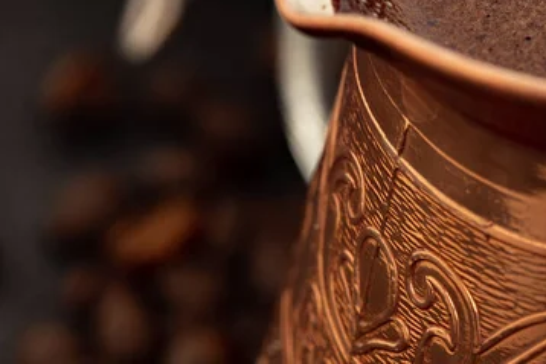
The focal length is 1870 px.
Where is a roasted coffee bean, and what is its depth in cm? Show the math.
Pixel: (154, 235)
Endpoints: (110, 256), (199, 212)
Span in pixels = √((199 - 110)² + (256 - 212)²) = 99 px
Actual span ≈ 1.1 cm
Depth = focal length · actual span / span in pixels = 1870 · 1.1 / 99 = 20.8 cm
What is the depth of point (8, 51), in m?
0.241
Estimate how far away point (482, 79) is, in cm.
10.1
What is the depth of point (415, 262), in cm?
11.3
